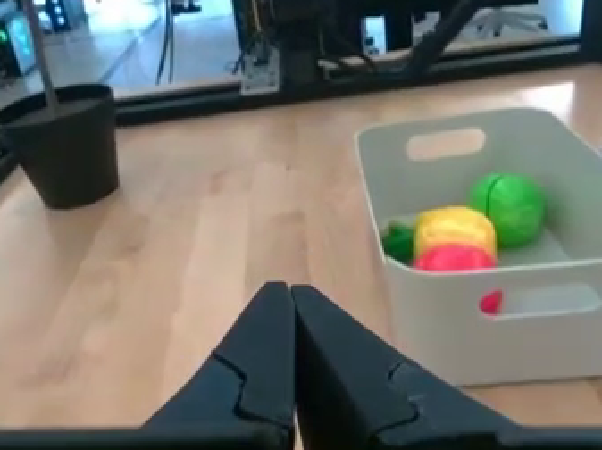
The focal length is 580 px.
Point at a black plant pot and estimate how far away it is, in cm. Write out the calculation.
Location: (61, 145)
Opposite edges: (17, 161), (114, 135)
Apparent size = √((114 - 17)² + (161 - 135)²) = 100 px
Actual size ≈ 9.4 cm
Distance = focal length · actual size / apparent size = 580 · 9.4 / 100 = 54.5 cm
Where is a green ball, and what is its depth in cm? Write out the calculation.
Location: (510, 200)
Opposite edges: (489, 175), (536, 239)
Apparent size = √((536 - 489)² + (239 - 175)²) = 79 px
Actual size ≈ 5.2 cm
Distance = focal length · actual size / apparent size = 580 · 5.2 / 79 = 38.2 cm
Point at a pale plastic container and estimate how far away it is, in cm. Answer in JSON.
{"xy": [585, 281], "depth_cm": 26.0}
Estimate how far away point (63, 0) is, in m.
5.379
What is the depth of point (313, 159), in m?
0.595
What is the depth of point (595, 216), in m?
0.344
